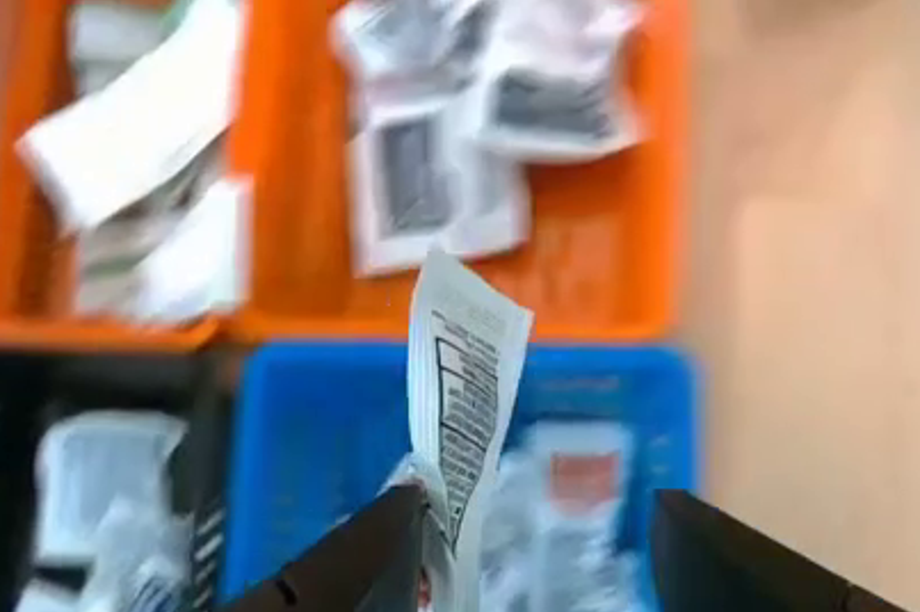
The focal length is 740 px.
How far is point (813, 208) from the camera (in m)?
0.220
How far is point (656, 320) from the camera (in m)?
0.171
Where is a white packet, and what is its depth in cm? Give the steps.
Position in the image: (115, 145)
Endpoints: (123, 75), (191, 161)
Apparent span = √((191 − 123)² + (161 − 75)²) = 110 px
True span ≈ 3.7 cm
Distance = focal length × true span ÷ apparent span = 740 × 3.7 ÷ 110 = 24.9 cm
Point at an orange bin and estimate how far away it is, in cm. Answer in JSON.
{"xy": [587, 275], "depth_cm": 22.9}
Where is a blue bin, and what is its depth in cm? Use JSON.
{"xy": [323, 396], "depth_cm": 20.8}
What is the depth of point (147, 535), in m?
0.243
